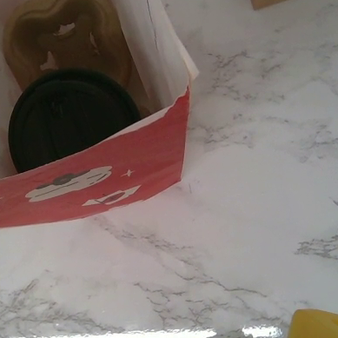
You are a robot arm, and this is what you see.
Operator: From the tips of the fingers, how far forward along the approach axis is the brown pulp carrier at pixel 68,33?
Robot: 29.8 cm
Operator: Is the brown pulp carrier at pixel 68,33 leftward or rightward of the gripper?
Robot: Left
